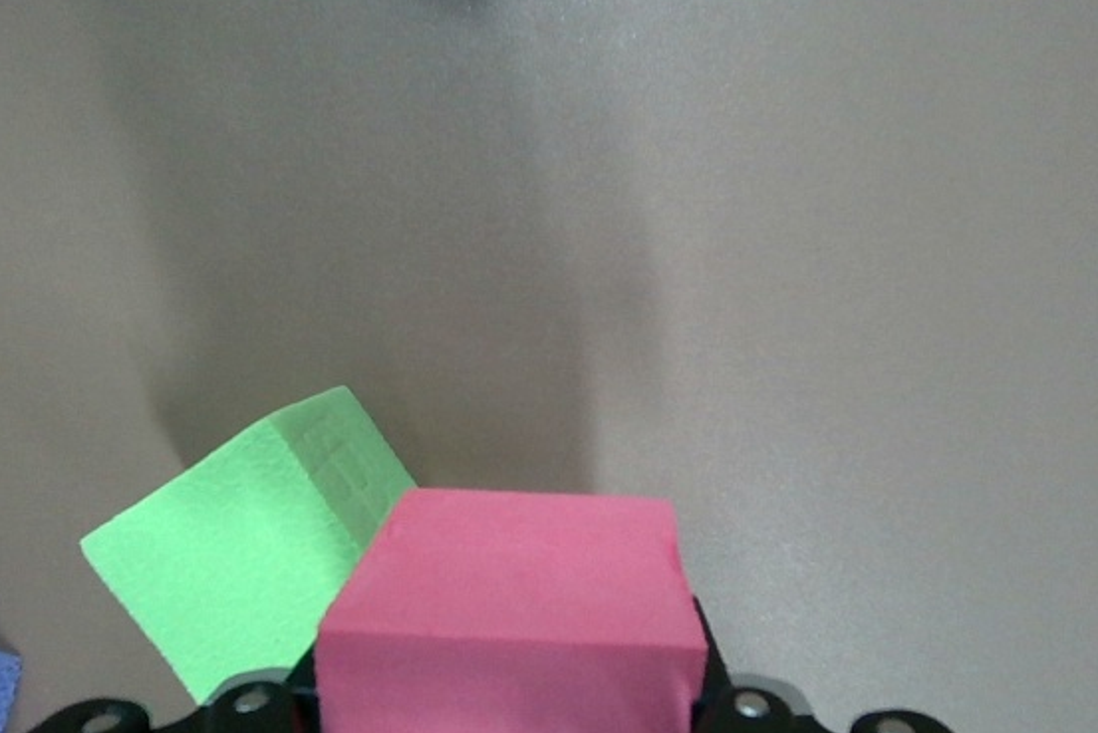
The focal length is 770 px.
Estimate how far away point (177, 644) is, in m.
0.186
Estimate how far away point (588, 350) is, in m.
0.235
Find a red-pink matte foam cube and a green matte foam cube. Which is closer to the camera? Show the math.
Red-pink matte foam cube: at (511, 664), depth ≈ 11.4 cm
Green matte foam cube: at (251, 565), depth ≈ 18.2 cm
Depths: 11.4 < 18.2
Closer to the camera: red-pink matte foam cube
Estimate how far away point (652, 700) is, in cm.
11.5
